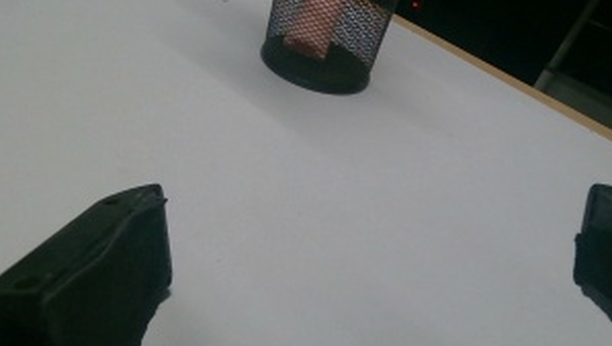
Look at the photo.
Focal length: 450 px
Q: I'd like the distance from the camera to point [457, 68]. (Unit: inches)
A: about 16.7 inches
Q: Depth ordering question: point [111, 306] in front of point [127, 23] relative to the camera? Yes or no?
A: yes
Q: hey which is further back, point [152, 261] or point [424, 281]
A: point [424, 281]
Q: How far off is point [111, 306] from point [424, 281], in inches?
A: about 5.8 inches
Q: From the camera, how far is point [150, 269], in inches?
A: about 3.3 inches
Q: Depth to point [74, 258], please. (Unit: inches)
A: about 2.6 inches
